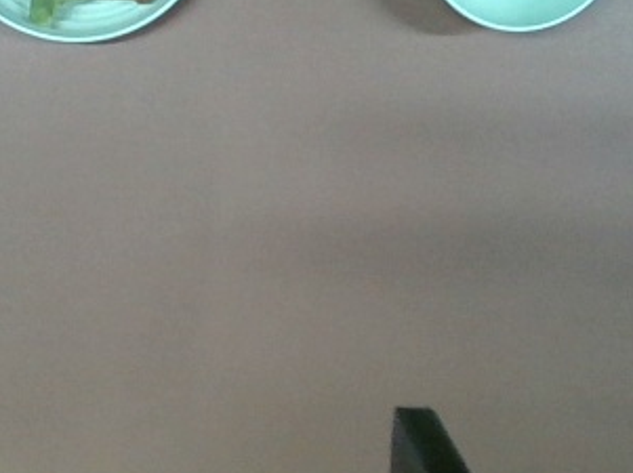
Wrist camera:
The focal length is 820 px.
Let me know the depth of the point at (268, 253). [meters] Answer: It's roughly 0.617 m from the lens.
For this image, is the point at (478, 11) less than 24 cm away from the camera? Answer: Nope
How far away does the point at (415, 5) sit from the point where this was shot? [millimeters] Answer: 585 mm or so.
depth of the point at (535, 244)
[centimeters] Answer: That's 63.9 cm.
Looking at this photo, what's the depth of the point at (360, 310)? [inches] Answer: It's about 25.0 in away.
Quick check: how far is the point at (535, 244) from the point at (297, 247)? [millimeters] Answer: Just about 177 mm.
